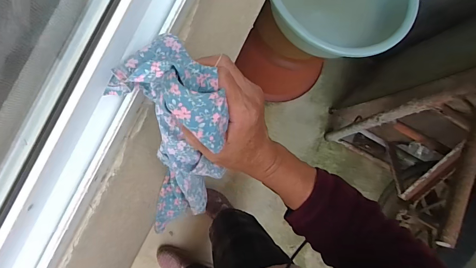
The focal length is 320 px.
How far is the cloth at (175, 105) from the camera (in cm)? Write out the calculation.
Edges: (144, 46), (205, 211)
Real span ≈ 17.2 cm
Span in the image = √((205 - 144)² + (211 - 46)²) = 176 px
Distance = focal length · real span / span in the image = 320 · 17.2 / 176 = 31.3 cm
